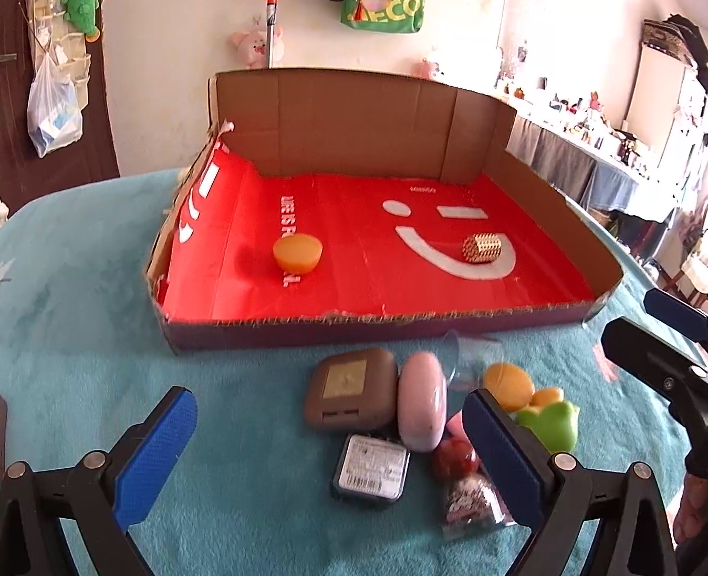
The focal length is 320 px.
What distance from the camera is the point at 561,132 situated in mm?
1233

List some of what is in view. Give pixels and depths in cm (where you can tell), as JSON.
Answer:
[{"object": "green toy", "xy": [552, 424], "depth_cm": 15.1}, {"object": "orange disc", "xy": [508, 383], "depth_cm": 18.3}, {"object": "small dark tin", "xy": [371, 468], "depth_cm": 13.7}, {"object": "clear glass", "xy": [475, 359]}, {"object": "pink oval case", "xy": [421, 408], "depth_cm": 14.2}, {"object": "gold studded cylinder", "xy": [480, 247], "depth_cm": 28.1}]

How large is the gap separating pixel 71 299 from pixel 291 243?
0.201 m

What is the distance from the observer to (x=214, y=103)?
284 millimetres

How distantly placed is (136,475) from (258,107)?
0.362 m

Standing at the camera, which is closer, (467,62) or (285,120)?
(285,120)

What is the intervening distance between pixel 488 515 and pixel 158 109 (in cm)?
153.2

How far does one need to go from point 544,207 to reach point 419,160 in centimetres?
17.0

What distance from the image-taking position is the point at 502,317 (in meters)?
0.201

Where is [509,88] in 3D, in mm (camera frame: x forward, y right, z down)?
(1297, 820, -1024)

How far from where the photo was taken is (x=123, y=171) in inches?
45.52

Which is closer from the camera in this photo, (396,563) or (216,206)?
(396,563)

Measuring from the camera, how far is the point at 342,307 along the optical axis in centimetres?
23.1

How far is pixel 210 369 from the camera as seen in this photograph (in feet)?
0.596

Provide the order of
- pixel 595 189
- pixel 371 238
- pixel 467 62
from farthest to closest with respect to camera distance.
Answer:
pixel 467 62 → pixel 595 189 → pixel 371 238

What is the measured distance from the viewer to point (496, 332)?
0.777ft

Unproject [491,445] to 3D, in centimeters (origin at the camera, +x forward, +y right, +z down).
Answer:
(8.5, 4.3, 4.8)

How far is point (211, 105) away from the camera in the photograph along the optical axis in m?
0.275
